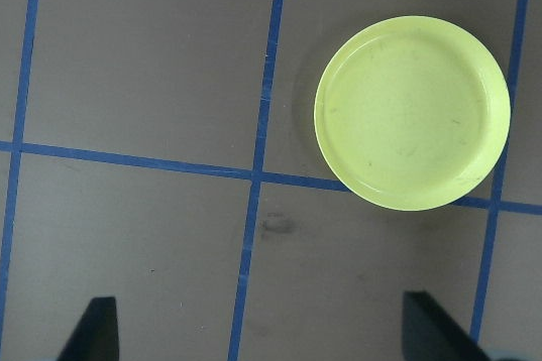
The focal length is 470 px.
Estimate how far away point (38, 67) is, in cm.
46.7
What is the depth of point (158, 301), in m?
0.475
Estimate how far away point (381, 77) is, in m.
0.456
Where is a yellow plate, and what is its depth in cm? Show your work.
Position in the image: (413, 108)
Endpoints: (314, 112), (509, 112)
Size in pixels = 509 − 314 = 195 px
True size ≈ 18.5 cm
Distance = focal length × true size ÷ size in pixels = 470 × 18.5 ÷ 195 = 44.6 cm
